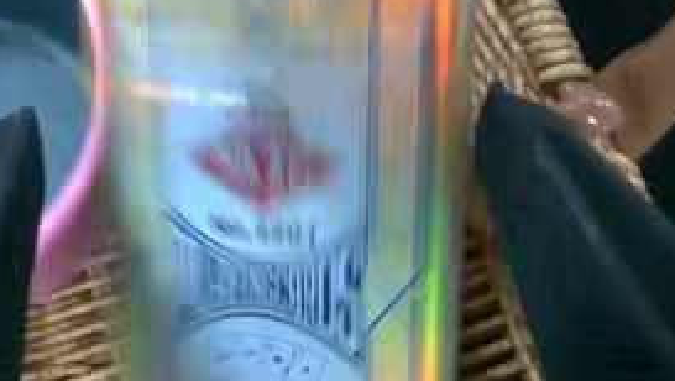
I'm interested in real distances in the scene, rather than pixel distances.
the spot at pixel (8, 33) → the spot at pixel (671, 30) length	14.7 cm.
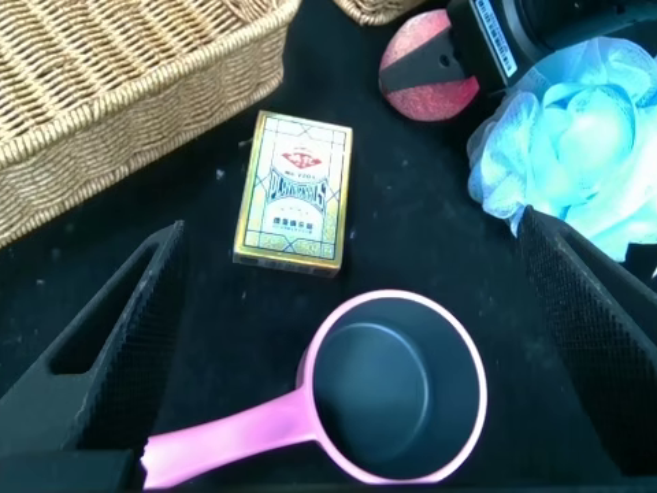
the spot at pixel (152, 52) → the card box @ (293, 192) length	13.5 cm.
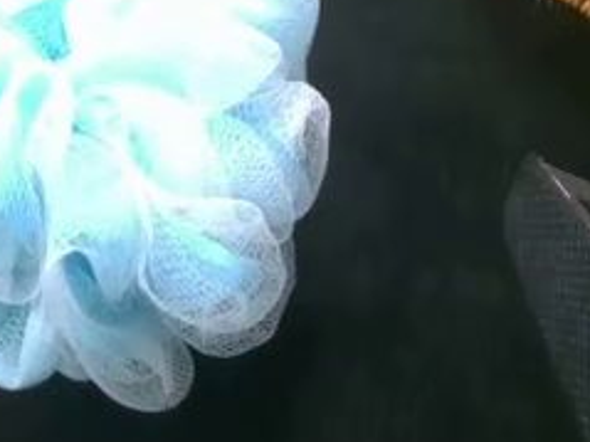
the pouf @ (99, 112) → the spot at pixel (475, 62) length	16.2 cm.
